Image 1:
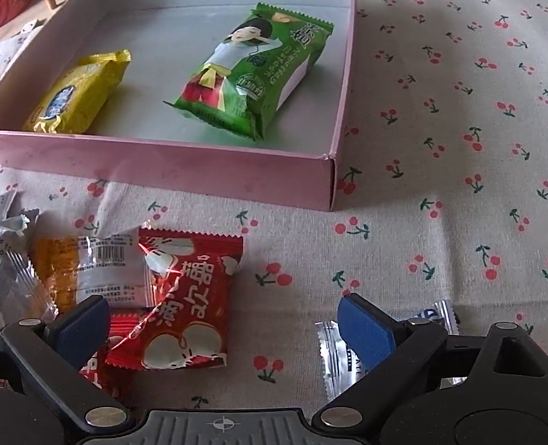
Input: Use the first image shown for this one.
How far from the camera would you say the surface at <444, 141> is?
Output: 220 millimetres.
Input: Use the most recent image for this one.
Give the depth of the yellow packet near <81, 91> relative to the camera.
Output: 243 millimetres.
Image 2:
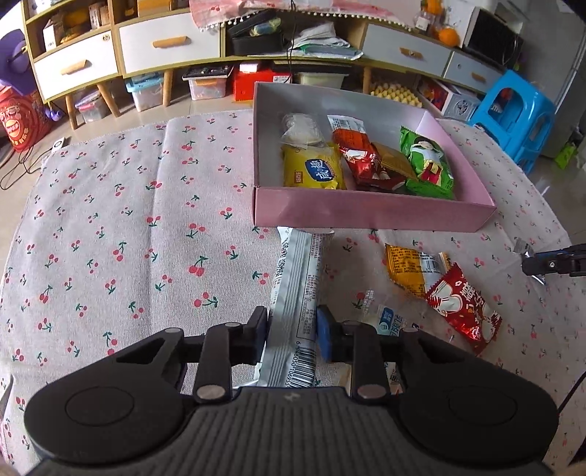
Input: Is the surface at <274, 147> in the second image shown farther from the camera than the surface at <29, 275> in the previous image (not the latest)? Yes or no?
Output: Yes.
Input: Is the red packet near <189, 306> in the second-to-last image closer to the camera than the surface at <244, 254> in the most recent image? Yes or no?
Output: Yes.
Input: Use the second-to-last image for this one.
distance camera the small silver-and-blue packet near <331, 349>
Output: 174 millimetres.
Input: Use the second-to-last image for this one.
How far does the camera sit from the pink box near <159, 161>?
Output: 203 millimetres.
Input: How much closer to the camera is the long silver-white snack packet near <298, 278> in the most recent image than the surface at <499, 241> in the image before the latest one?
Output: 33 millimetres.
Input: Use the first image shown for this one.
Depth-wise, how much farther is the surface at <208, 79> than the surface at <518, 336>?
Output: 125 millimetres.
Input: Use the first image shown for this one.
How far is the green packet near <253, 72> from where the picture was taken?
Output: 203 millimetres.
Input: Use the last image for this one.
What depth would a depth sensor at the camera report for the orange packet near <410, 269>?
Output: 208 millimetres.
